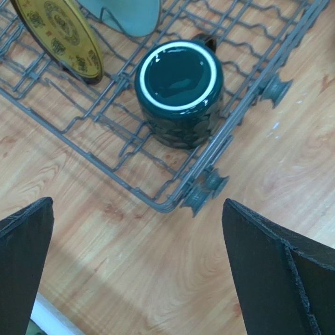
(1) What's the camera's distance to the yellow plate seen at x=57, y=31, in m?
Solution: 0.366 m
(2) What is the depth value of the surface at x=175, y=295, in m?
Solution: 0.320 m
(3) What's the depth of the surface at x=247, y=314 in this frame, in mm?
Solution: 117 mm
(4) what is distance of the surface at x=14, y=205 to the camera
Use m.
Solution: 0.369 m
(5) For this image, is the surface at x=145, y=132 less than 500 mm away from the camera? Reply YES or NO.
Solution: YES
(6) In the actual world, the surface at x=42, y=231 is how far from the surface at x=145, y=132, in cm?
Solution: 25.4 cm
